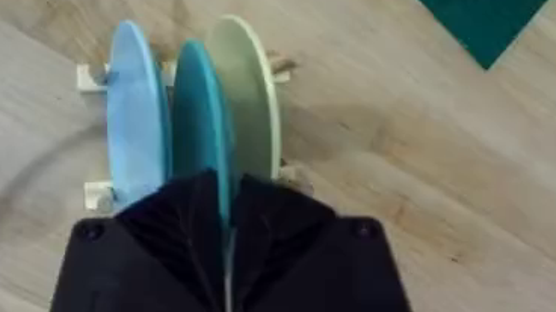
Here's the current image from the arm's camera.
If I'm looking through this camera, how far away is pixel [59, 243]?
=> approximately 318 millimeters
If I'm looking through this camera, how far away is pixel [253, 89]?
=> approximately 244 millimeters
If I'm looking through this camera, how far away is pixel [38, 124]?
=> approximately 311 millimeters
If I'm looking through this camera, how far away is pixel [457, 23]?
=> approximately 383 millimeters
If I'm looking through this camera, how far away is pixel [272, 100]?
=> approximately 228 millimeters
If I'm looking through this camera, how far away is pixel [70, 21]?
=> approximately 313 millimeters
